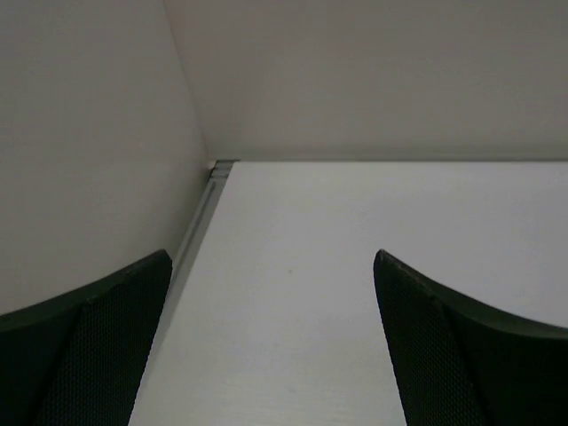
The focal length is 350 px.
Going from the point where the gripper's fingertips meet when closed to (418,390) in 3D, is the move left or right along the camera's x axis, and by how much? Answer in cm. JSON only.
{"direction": "right", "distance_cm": 4.4}

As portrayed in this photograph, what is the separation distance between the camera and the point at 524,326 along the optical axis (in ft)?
0.233

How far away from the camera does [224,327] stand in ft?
1.498

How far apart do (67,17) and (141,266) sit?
0.376 m

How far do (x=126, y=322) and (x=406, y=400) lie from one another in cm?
9.0

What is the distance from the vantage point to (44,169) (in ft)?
1.123

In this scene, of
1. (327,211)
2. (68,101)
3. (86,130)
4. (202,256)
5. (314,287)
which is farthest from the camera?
(327,211)

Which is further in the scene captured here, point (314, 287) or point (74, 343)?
point (314, 287)

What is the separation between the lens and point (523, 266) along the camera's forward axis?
0.485 m

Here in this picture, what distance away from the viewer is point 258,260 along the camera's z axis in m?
0.535

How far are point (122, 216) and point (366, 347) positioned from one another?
14.22 inches

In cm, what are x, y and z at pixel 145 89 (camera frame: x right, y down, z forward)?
(-20.6, -18.8, 51.3)

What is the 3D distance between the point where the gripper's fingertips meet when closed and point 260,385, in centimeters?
30.8

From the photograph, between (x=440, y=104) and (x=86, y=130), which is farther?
(x=440, y=104)

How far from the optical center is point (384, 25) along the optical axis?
1.750ft

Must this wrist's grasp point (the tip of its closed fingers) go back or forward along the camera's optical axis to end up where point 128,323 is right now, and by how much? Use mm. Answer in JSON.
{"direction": "back", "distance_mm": 42}

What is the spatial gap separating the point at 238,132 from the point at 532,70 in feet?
1.712

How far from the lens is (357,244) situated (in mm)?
540

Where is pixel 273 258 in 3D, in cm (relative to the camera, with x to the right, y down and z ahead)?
(-1.6, 6.5, 53.4)

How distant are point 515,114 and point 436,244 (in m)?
0.303

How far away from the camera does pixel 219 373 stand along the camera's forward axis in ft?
1.361

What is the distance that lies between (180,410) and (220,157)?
0.507 m

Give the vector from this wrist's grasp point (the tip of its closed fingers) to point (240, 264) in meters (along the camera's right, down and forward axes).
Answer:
(-0.059, 0.057, 0.382)

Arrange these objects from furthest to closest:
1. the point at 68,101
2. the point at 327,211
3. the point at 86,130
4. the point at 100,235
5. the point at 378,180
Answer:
the point at 378,180
the point at 327,211
the point at 100,235
the point at 86,130
the point at 68,101

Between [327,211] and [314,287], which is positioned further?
[327,211]

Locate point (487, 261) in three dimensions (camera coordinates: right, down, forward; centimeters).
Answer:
(29.2, 6.5, 49.6)

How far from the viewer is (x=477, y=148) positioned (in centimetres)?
67.4
